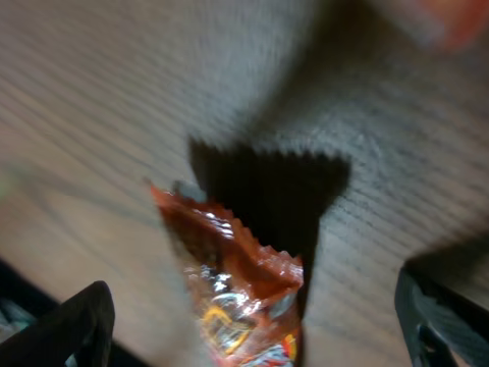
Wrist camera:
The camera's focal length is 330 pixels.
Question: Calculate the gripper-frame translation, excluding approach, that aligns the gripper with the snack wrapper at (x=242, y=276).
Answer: Left 0.1 cm, up 0.6 cm

